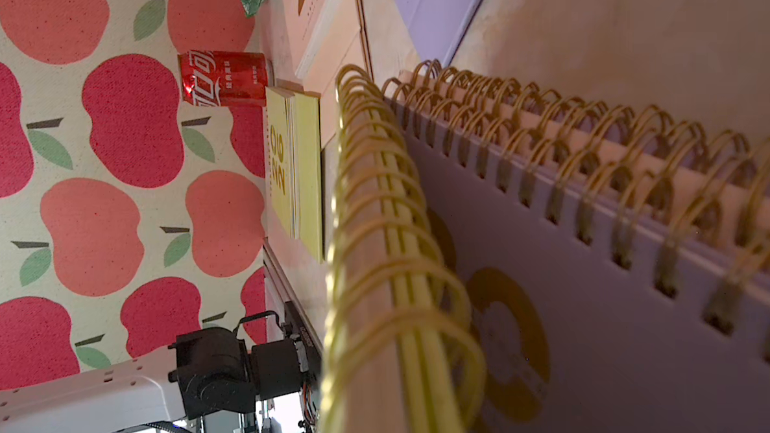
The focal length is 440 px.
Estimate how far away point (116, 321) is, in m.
0.772
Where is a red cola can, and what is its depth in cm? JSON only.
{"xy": [223, 78], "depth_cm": 55.6}
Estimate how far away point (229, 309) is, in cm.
85.5
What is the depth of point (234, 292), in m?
0.848
